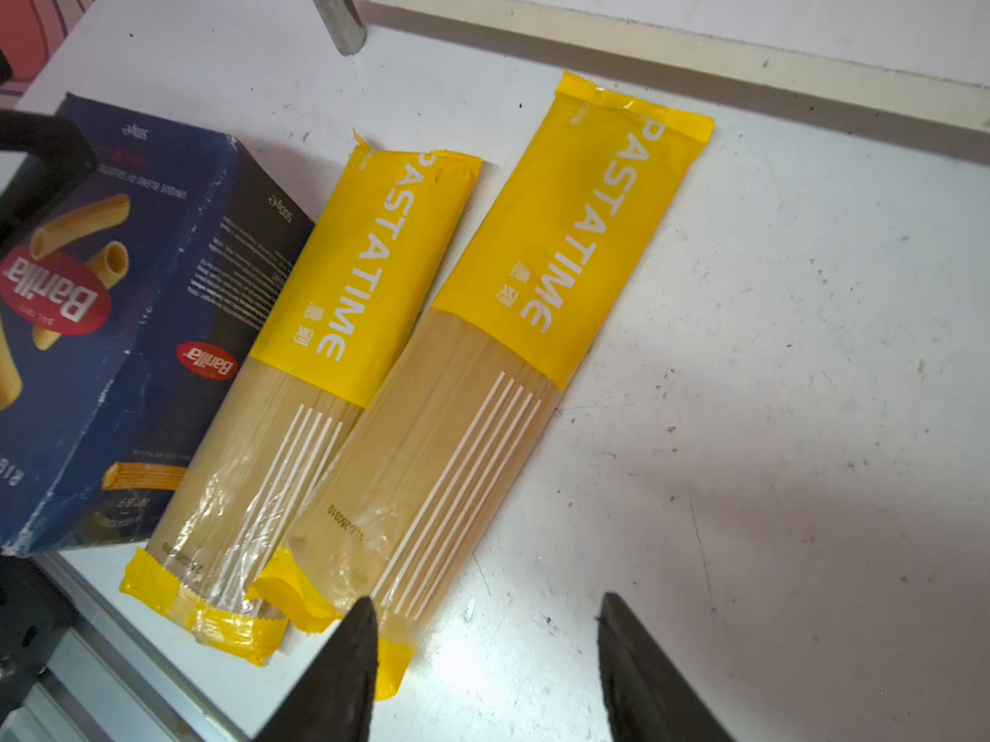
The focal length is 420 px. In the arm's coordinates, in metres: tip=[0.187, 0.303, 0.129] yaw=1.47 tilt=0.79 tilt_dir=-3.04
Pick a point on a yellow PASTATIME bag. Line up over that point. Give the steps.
Yellow PASTATIME bag: pixel (384, 536)
Going straight down, the gripper lands at: (525, 564)
Gap right in the image: about -0.057 m
Gap up in the image: about 0.013 m
Image right, in the arm's axes = (cos(yaw), sin(yaw)) = (cos(1.47), sin(1.47)) = (0.101, 0.995)
Image up, in the arm's axes = (-sin(yaw), cos(yaw)) = (-0.995, 0.101)
Move = gap right * image right + gap up * image up = -0.057 * (0.101, 0.995) + 0.013 * (-0.995, 0.101) = (-0.019, -0.055) m
Goal = tip + move = (0.187, 0.303) + (-0.019, -0.055) = (0.168, 0.248) m
Distance to move = sqrt((-0.019)^2 + (-0.055)^2) = 0.058 m
Lined up to begin with (within 0.02 m)? 0.058 >= 0.02, so no
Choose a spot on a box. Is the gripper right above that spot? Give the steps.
Box: pixel (65, 387)
Going straight down, the gripper lands at: (525, 564)
Gap right in the image: about -0.203 m
Gap up in the image: about 0.076 m
Image right, in the arm's axes = (cos(yaw), sin(yaw)) = (cos(1.47), sin(1.47)) = (0.101, 0.995)
Image up, in the arm's axes = (-sin(yaw), cos(yaw)) = (-0.995, 0.101)
Move = gap right * image right + gap up * image up = -0.203 * (0.101, 0.995) + 0.076 * (-0.995, 0.101) = (-0.096, -0.194) m
Goal = tip + move = (0.187, 0.303) + (-0.096, -0.194) = (0.091, 0.109) m
Distance to move = sqrt((-0.096)^2 + (-0.194)^2) = 0.216 m
Lined up (within 0.02 m)? 0.216 >= 0.02, so no
